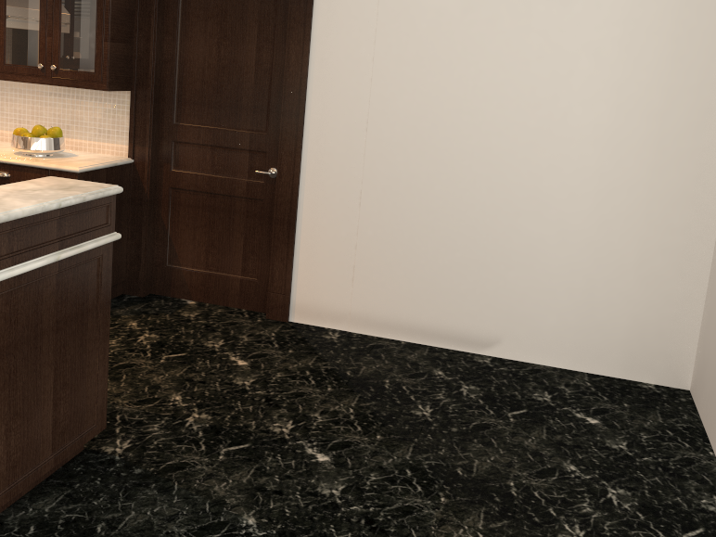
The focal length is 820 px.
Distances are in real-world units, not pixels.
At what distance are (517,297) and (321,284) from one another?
1.18 m

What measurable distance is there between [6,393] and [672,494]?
2.62 meters

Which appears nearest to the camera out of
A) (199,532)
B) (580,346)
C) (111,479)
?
(199,532)

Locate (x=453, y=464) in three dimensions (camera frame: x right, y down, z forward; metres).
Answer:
(0.41, 0.83, 3.55)

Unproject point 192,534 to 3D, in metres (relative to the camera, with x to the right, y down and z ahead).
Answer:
(-0.57, 0.91, 2.87)

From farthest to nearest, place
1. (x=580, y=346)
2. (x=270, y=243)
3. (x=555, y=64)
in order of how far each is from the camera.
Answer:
(x=270, y=243)
(x=580, y=346)
(x=555, y=64)

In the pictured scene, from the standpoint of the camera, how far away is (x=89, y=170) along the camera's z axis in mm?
4721

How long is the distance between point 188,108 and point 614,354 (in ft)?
9.76

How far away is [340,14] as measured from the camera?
4681 mm

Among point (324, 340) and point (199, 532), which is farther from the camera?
point (324, 340)

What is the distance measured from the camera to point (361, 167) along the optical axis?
485 cm

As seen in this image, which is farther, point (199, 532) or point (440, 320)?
point (440, 320)

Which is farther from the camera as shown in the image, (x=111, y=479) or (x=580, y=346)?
(x=580, y=346)

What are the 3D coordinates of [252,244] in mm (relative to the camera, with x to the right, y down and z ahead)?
(-675, -155, 5231)

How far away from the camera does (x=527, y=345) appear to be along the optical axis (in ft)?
15.9

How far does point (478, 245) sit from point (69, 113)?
9.08ft

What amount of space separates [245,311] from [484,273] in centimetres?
157

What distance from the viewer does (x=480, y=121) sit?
15.2 ft

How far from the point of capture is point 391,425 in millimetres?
3864

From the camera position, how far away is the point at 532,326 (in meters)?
4.81

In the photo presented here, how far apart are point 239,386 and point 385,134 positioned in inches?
66.6

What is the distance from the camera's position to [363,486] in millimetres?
3295

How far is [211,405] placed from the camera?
3.88 metres
